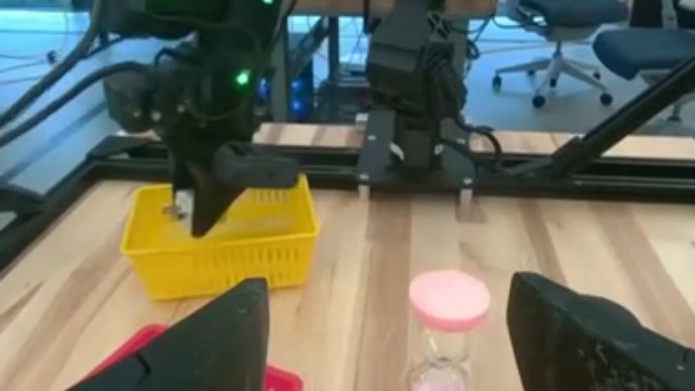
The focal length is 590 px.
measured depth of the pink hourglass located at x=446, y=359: 33.8cm
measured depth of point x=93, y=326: 45.0cm
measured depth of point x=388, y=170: 63.3cm
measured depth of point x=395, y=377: 40.1cm
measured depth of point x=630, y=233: 56.1cm
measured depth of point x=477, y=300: 31.8cm
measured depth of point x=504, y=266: 51.4cm
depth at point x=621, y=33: 244.4cm
